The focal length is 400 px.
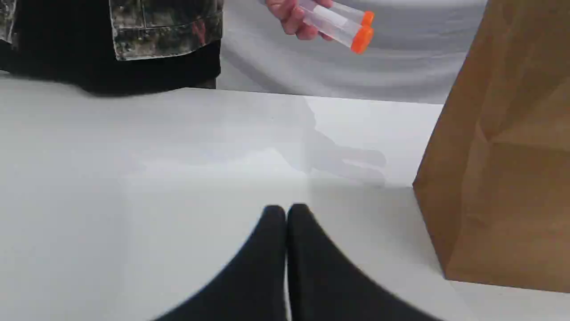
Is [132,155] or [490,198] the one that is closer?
[490,198]

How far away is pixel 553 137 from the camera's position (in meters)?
0.266

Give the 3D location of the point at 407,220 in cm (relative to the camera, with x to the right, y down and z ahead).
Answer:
(13.3, 8.7, 42.1)

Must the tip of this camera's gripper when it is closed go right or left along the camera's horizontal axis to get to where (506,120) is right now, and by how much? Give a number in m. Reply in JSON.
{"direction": "right", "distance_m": 0.145}

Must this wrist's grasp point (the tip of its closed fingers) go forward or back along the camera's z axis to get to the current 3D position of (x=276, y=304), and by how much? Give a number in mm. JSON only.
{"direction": "back", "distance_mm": 54}

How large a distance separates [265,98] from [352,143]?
0.181 metres

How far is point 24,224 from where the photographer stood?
1.210 ft

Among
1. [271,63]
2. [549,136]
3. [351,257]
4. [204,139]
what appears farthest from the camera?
[271,63]

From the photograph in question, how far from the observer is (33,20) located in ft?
2.010

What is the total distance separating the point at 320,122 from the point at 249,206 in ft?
0.741

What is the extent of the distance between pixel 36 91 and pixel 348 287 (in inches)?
26.37

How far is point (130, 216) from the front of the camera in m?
0.389

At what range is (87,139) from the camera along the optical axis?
505mm

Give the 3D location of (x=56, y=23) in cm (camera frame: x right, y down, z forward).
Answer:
(-34.0, -17.3, 61.4)

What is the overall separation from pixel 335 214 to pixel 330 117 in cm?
23.2

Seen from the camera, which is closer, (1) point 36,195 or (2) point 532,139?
(2) point 532,139

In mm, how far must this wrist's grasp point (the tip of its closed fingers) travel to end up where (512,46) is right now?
217

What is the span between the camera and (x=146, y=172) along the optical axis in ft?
1.491

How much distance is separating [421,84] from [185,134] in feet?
2.318

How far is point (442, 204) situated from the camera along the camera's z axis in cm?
36.3

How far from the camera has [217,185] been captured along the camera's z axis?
44.4cm

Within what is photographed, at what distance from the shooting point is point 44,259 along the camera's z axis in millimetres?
335

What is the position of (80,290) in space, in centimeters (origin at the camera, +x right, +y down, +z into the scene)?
(-15.4, 11.8, 31.2)

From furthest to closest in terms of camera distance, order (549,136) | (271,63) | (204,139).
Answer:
(271,63)
(204,139)
(549,136)

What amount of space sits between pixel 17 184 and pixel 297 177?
0.297 m

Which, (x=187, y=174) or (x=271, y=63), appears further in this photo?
(x=271, y=63)

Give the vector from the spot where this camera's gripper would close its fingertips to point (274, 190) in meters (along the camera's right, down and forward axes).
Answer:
(-0.008, 0.030, 0.323)
